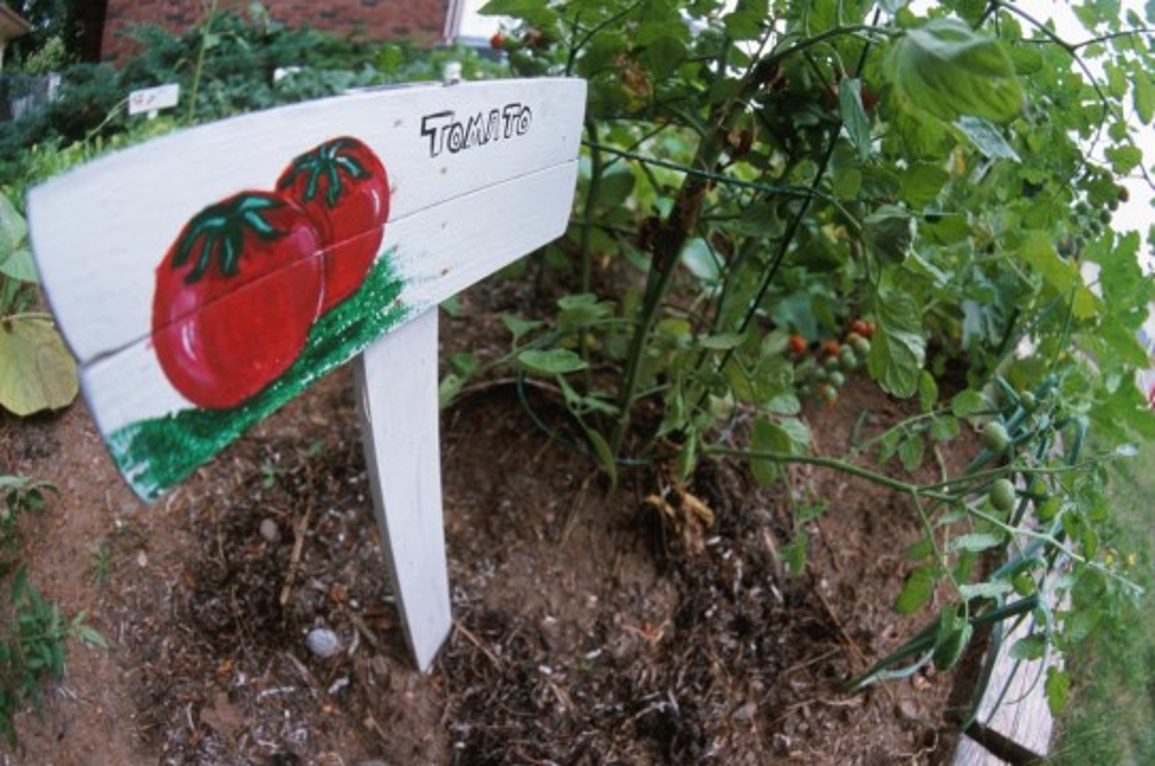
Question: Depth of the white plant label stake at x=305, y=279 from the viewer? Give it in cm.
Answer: 95

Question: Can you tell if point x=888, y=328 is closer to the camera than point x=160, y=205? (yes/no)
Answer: No

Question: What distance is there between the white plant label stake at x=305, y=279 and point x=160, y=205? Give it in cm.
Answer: 14

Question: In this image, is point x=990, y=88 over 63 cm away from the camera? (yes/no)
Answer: Yes

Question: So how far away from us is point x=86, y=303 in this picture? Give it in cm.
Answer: 80

